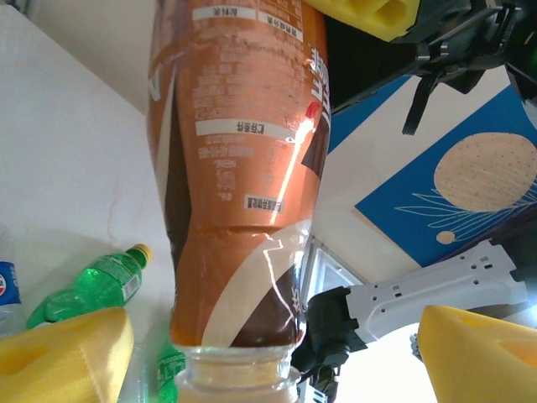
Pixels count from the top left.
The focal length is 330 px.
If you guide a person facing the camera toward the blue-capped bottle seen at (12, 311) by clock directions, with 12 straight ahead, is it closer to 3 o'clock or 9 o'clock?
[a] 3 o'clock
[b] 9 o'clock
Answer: a
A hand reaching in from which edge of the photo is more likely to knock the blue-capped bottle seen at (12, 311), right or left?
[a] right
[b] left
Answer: b
